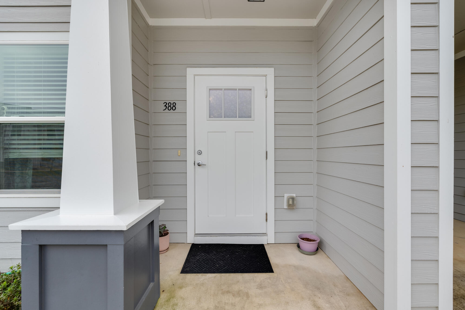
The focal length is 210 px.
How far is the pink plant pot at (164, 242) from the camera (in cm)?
216.0
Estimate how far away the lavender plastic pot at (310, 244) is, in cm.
212.3
